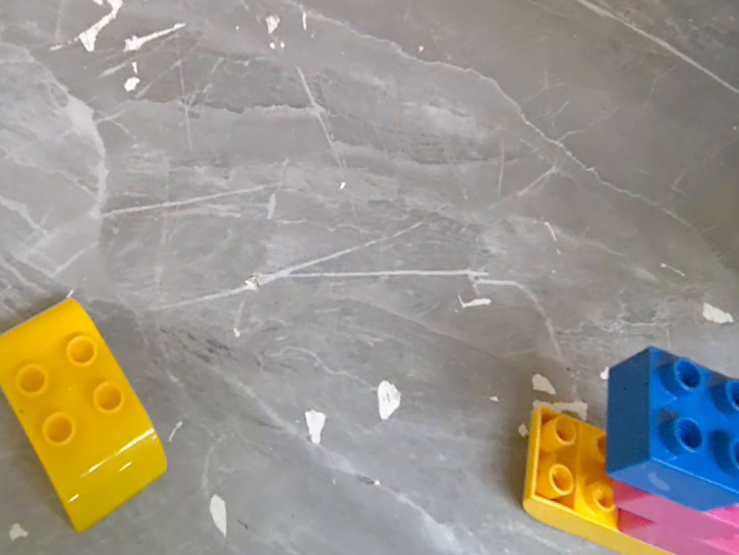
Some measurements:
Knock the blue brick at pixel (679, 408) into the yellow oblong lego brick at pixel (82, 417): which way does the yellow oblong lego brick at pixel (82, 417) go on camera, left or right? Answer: left
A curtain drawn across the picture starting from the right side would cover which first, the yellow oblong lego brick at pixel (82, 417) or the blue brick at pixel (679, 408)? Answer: the blue brick
